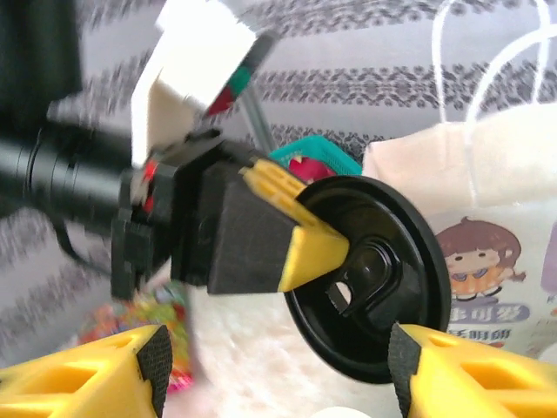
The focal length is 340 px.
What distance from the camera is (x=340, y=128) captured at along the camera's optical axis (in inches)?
28.34

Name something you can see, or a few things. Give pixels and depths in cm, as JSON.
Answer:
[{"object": "black lid", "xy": [374, 279], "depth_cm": 16.2}]

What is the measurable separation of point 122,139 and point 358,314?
0.15 meters

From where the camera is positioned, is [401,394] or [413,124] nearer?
[401,394]

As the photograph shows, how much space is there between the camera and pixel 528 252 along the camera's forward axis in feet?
0.82

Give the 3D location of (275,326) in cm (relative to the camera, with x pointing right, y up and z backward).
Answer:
(-0.5, -17.7, -53.3)

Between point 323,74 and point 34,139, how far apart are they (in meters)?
0.59

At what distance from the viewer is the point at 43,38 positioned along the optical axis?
143 mm

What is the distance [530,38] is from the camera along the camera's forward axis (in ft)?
1.35

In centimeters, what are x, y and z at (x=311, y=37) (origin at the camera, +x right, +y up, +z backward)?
(6.0, 32.2, -62.8)

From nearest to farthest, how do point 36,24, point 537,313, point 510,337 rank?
1. point 36,24
2. point 537,313
3. point 510,337

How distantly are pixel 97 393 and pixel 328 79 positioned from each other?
2.227 feet

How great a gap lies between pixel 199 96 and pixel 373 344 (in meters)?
0.14

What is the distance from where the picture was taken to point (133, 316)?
572 mm

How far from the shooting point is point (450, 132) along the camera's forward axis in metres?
0.32

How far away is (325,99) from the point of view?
0.70 meters

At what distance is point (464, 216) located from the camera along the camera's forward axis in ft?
0.78

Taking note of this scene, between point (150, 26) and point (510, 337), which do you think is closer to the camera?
point (510, 337)
